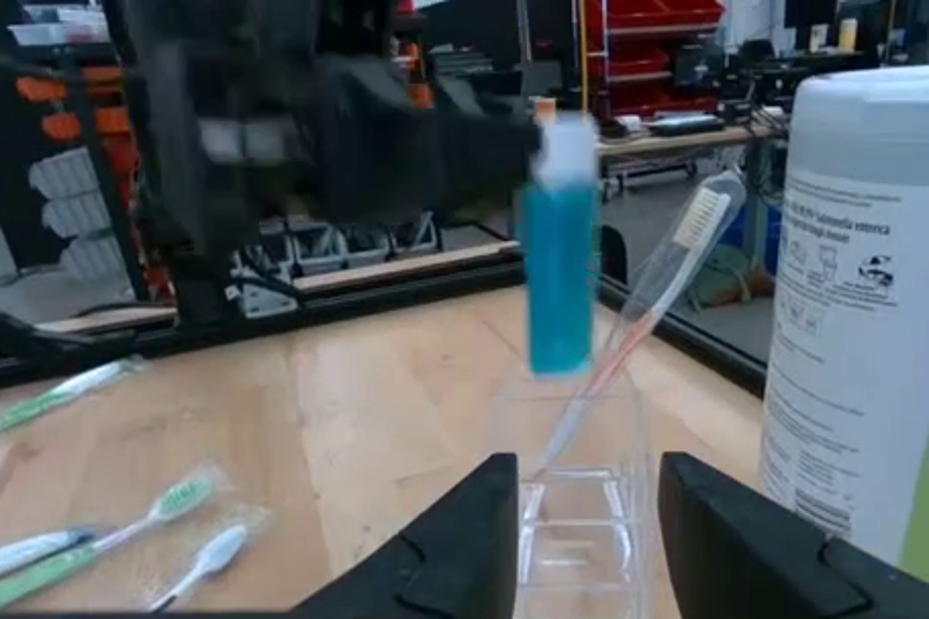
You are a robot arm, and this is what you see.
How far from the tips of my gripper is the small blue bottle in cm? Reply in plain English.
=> The straight-line distance between the gripper tips and the small blue bottle is 14.6 cm.
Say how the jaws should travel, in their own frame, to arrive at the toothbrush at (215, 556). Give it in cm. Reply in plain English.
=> Reaching the toothbrush at (215, 556) means the fingers travel 16.9 cm left, 15.5 cm down and 18.5 cm forward.
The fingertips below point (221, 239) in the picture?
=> Yes.
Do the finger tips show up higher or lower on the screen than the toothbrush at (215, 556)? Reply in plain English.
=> In the camera image, the finger tips appear higher than the toothbrush at (215, 556).
